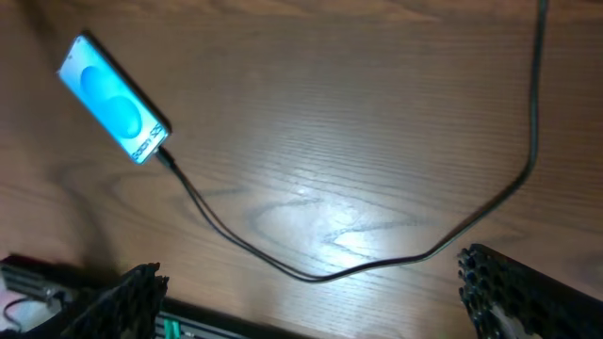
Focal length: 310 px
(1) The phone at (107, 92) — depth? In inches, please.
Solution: 13.5
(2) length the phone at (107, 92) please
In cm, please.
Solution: 14.5
